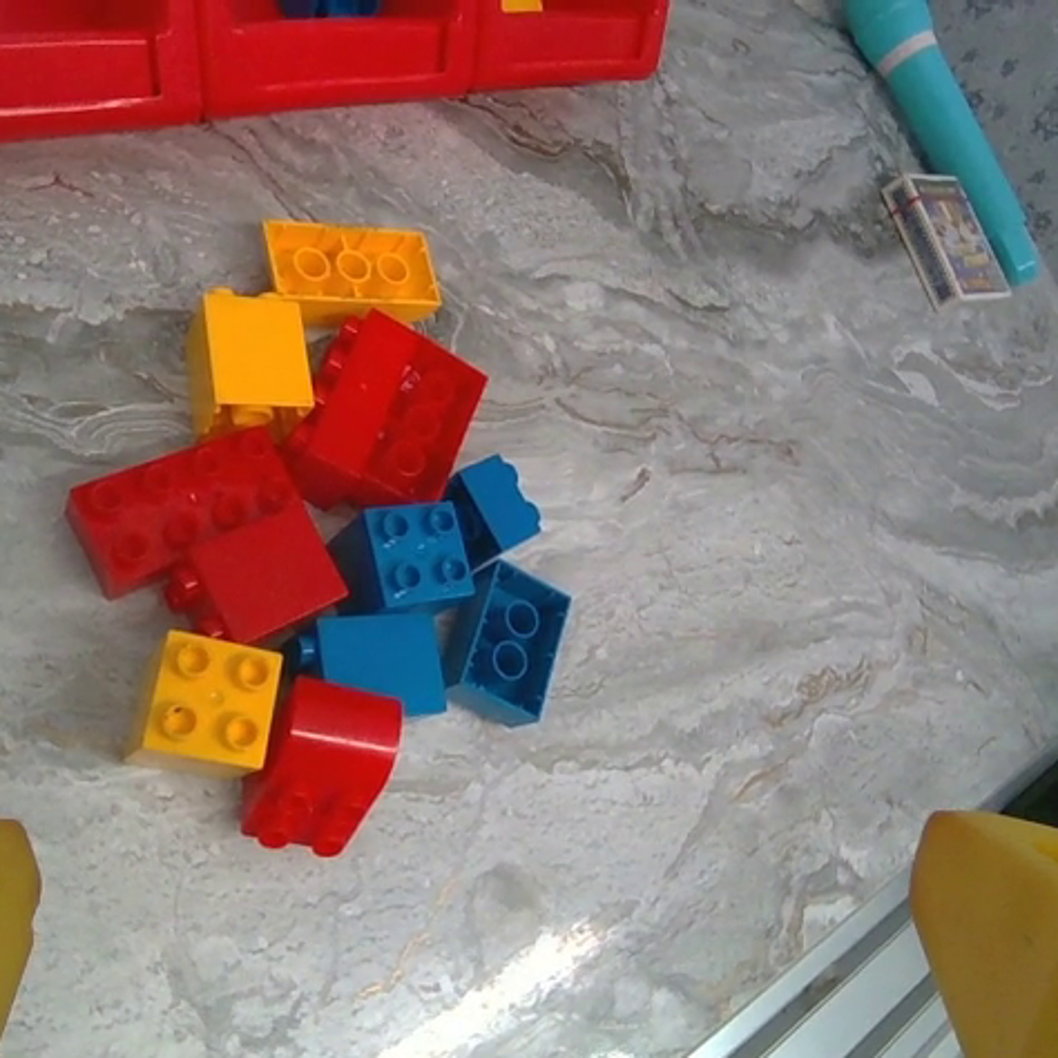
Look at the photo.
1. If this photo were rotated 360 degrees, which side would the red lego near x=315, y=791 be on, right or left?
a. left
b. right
a.
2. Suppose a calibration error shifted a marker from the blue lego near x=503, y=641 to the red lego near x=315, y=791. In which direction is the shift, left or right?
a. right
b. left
b.
